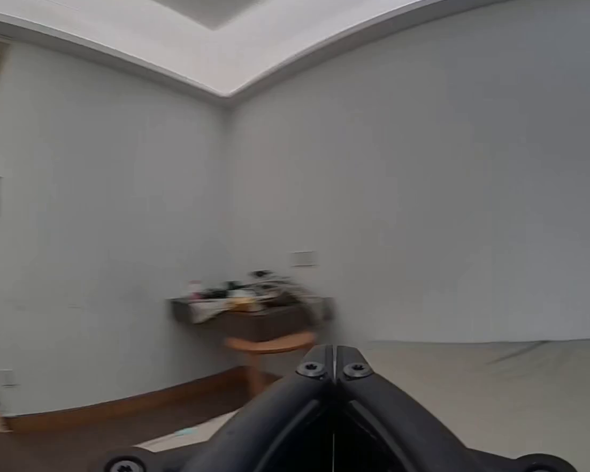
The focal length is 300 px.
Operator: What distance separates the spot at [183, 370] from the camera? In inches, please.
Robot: 81.8 in
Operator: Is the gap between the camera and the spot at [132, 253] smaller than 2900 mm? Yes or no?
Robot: yes
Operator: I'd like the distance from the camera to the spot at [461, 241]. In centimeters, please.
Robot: 135.0 cm
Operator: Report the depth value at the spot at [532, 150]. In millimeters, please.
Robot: 1105 mm
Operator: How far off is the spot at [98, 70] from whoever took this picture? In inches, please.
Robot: 66.6 in
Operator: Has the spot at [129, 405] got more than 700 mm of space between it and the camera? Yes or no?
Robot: yes
